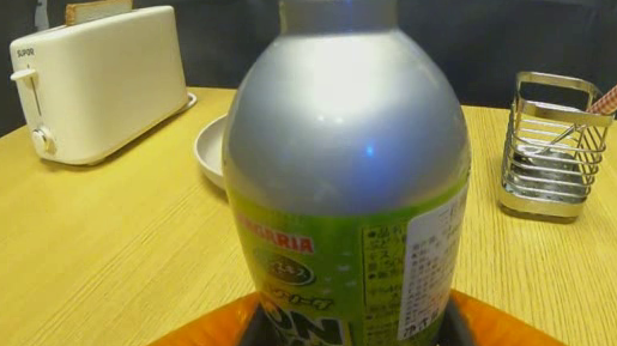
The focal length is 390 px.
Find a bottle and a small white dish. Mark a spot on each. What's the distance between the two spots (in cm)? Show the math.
Bottle: at (344, 127), depth ≈ 7.3 cm
Small white dish: at (211, 139), depth ≈ 33.3 cm
Difference in the image plane ≈ 13.3 cm
Depth difference = 33.3 − 7.3 = 26.0 cm
Straight-line distance = √(difference in the image plane² + depth difference²) = √(13.3² + 26.0²) = 29.2 cm
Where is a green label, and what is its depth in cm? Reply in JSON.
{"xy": [349, 271], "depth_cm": 8.2}
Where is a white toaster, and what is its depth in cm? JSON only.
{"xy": [98, 83], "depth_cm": 31.6}
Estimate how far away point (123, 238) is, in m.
0.23
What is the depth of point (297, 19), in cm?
8.1
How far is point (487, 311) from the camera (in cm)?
12.1
